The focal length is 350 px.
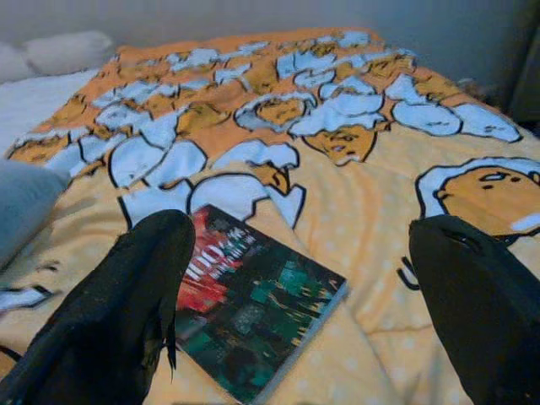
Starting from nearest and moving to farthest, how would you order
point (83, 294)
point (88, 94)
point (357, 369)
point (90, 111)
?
1. point (83, 294)
2. point (357, 369)
3. point (90, 111)
4. point (88, 94)

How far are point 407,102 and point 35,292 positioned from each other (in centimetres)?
62.2

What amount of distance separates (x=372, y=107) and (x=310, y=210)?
32.0cm

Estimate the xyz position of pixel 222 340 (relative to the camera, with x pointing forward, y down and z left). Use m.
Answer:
(0.284, 0.112, 0.042)

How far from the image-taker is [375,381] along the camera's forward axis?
10.12 inches

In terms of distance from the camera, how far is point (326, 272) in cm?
32.0

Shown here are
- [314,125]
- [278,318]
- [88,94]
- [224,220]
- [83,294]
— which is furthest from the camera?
[88,94]

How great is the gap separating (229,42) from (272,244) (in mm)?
1002

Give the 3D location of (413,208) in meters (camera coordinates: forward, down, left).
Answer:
(0.386, 0.006, -0.157)

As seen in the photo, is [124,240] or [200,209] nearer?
[124,240]

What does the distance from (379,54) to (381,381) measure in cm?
84.0

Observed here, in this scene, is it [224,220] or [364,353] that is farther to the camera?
[224,220]

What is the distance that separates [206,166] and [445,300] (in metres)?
0.473

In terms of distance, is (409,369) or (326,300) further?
(326,300)

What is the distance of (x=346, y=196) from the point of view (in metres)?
0.426

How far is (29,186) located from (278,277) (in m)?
0.290

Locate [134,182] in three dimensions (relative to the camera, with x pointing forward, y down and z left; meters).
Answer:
(0.505, -0.030, 0.202)

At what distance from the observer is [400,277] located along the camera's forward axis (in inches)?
12.61

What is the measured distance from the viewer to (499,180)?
414mm

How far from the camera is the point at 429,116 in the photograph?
1.898 ft

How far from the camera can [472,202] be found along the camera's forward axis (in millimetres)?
389

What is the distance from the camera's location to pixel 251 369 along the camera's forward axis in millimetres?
264

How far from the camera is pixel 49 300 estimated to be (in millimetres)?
283
